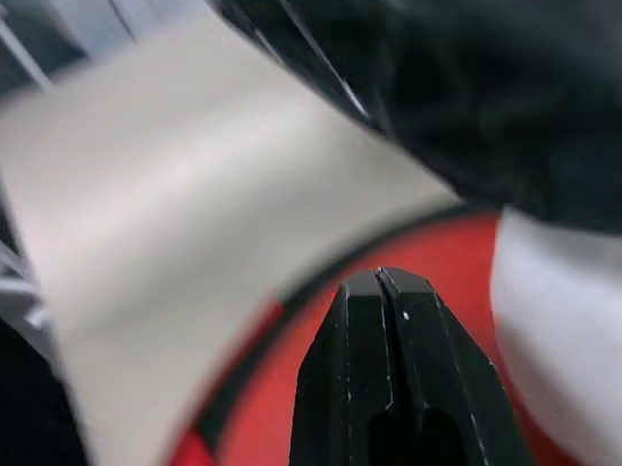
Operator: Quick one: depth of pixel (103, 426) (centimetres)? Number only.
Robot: 18.9
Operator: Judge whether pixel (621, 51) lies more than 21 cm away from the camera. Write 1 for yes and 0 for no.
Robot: 0
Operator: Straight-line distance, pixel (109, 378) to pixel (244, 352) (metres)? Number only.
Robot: 0.080
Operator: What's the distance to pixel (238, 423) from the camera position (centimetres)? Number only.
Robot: 15.2
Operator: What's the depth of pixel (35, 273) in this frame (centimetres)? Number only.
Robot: 29.2
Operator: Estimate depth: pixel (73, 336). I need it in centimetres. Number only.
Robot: 23.8
